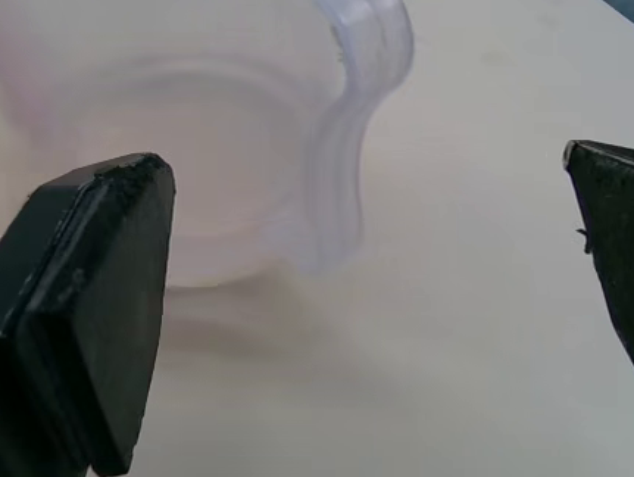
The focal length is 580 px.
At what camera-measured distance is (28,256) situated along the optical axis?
0.198ft

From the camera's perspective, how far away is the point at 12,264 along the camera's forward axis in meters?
0.060

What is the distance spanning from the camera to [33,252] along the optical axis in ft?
0.200

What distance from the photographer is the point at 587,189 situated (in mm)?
92

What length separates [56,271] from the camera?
59mm

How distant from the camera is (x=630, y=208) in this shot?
0.079 meters

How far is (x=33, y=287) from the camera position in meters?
0.058

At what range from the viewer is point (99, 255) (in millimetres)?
64

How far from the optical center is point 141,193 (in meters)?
0.078
